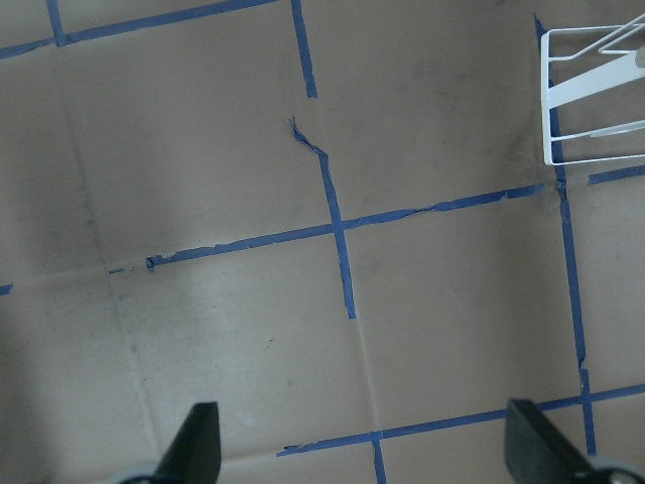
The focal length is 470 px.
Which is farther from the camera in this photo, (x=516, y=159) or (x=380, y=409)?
(x=380, y=409)

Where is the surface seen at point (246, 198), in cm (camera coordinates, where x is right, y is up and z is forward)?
(-8.6, 4.3, 49.0)

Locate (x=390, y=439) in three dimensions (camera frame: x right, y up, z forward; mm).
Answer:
(70, -225, 523)

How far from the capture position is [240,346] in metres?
0.510

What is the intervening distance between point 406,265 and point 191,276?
23.0 centimetres

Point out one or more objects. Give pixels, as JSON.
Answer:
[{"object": "white wire rack", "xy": [596, 102]}]

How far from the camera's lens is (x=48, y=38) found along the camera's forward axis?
0.471 metres

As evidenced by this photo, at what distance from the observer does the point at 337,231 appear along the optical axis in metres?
0.494

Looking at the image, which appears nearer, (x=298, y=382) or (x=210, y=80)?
(x=210, y=80)

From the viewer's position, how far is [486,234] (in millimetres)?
495

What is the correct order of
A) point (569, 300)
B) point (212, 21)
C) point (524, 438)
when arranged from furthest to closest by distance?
point (569, 300)
point (212, 21)
point (524, 438)

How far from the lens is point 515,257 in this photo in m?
0.497

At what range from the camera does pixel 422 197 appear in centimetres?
49.0

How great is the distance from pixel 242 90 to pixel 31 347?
1.190ft

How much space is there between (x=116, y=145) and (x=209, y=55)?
0.134 m

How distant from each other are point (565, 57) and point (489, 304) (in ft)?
0.866

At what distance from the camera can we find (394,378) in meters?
0.514

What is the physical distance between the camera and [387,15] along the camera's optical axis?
468 millimetres
